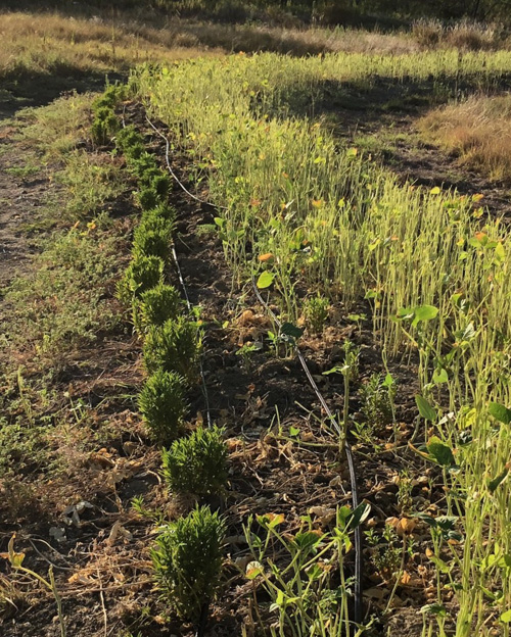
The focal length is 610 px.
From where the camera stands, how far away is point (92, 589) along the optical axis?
2014 millimetres

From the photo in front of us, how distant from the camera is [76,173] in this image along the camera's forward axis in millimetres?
6266

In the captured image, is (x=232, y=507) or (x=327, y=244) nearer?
(x=232, y=507)

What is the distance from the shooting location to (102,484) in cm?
248

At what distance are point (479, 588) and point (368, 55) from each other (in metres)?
13.7

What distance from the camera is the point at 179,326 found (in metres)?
2.93

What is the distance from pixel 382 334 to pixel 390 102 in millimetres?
7320

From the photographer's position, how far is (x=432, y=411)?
5.19 feet

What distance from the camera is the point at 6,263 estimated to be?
14.9 feet

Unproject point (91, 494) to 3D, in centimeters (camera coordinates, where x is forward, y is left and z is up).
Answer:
(244, 66, -70)

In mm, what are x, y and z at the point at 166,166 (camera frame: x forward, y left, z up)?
(6195, 908, 1541)

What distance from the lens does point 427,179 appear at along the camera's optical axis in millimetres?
6004

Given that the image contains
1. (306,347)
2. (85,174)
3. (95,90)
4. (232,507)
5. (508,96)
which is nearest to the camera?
(232,507)

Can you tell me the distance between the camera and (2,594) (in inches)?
78.3

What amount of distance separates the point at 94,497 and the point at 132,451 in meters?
0.31

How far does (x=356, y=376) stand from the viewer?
9.46 ft

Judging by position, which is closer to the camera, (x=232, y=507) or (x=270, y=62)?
(x=232, y=507)

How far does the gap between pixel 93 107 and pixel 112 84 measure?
385 centimetres

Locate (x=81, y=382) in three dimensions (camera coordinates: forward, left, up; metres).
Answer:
(3.15, 0.90, -0.33)

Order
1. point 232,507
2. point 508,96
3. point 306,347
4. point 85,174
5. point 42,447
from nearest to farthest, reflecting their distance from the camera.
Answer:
1. point 232,507
2. point 42,447
3. point 306,347
4. point 85,174
5. point 508,96

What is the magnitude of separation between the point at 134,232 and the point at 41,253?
2.64 ft

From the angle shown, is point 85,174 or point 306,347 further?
point 85,174

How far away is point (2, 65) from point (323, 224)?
10.2 metres
